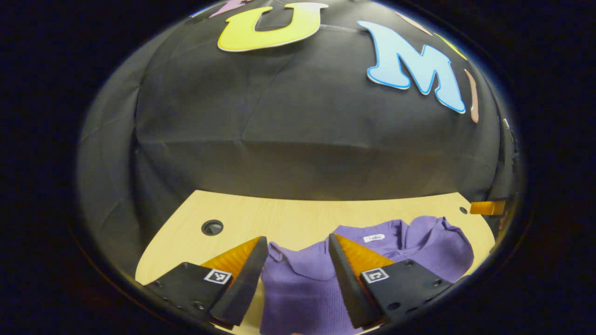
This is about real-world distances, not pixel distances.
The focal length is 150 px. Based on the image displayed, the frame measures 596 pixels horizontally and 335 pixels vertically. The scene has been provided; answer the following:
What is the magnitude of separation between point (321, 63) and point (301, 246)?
1.600 feet

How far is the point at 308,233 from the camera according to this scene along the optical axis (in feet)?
1.086

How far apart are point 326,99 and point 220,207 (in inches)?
17.12

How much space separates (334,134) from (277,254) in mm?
339

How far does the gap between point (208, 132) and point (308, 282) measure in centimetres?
49.1

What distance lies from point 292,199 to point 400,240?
0.352 m

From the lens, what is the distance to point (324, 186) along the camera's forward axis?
42.9 centimetres

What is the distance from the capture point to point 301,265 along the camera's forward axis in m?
0.241

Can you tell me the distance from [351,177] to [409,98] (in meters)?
0.311

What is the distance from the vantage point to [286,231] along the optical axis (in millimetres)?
334

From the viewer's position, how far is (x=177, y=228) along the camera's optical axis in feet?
0.868

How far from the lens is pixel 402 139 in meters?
0.329

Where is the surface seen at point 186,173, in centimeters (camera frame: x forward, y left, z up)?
(45.7, 43.0, -1.1)

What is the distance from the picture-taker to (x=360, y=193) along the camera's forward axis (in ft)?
1.431

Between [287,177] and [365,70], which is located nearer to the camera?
[365,70]

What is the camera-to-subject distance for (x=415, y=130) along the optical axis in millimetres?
308

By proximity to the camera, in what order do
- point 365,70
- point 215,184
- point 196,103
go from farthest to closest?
1. point 215,184
2. point 196,103
3. point 365,70

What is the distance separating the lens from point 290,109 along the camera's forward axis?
12.93 inches

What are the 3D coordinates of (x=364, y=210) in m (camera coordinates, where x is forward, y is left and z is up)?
(0.410, -0.206, -0.137)

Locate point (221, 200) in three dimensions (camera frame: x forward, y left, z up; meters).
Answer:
(0.416, 0.238, -0.105)

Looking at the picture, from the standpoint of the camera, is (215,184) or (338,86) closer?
(338,86)

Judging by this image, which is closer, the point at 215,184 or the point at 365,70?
the point at 365,70

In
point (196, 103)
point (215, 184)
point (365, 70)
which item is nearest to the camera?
point (365, 70)
